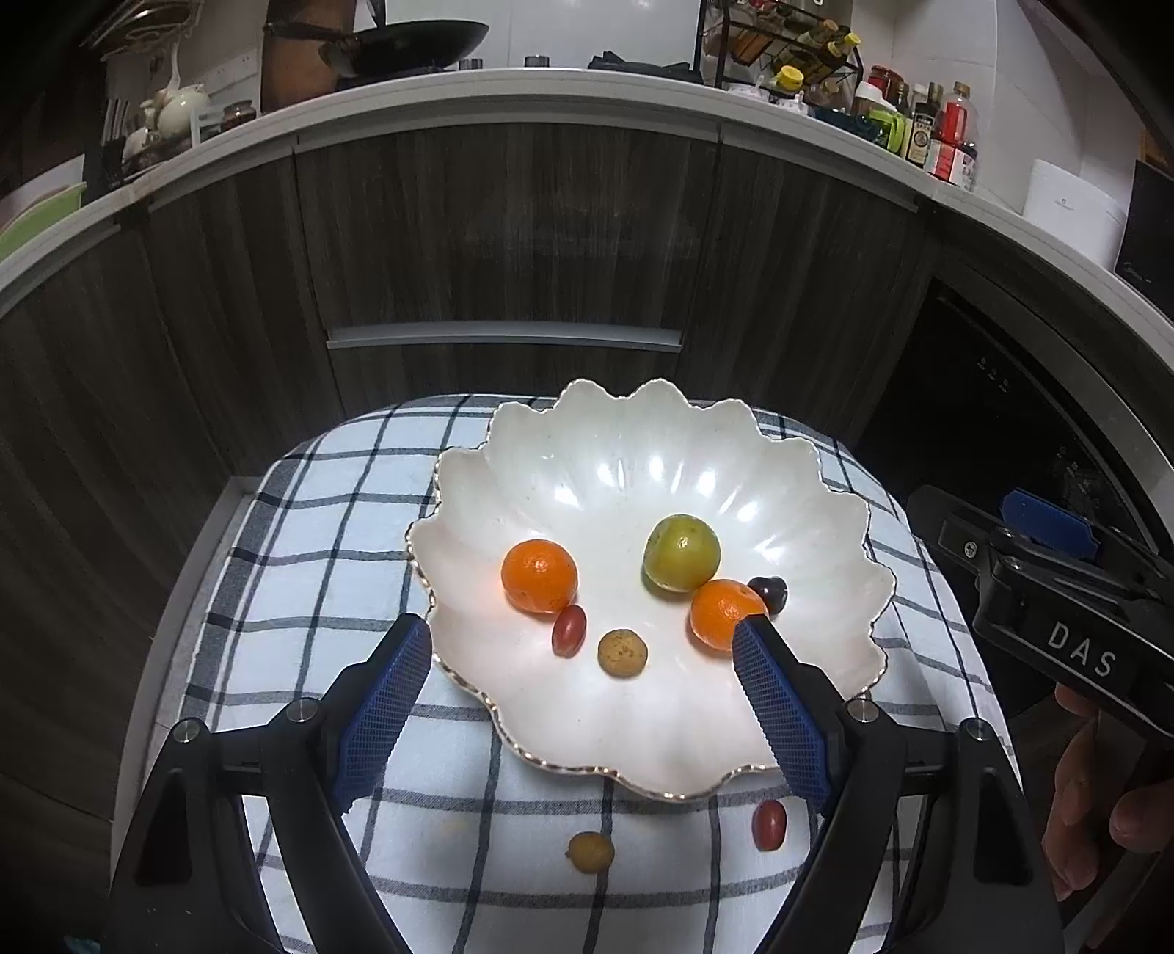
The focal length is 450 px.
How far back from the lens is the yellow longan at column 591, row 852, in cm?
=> 16.4 centimeters.
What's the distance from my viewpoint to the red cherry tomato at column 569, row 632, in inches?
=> 9.5 inches.
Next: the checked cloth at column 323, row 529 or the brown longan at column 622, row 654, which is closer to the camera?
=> the brown longan
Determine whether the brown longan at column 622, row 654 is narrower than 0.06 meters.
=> yes
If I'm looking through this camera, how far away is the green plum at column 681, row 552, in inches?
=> 10.0 inches or so.
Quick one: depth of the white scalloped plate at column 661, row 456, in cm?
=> The camera is 34.0 centimeters from the white scalloped plate at column 661, row 456.
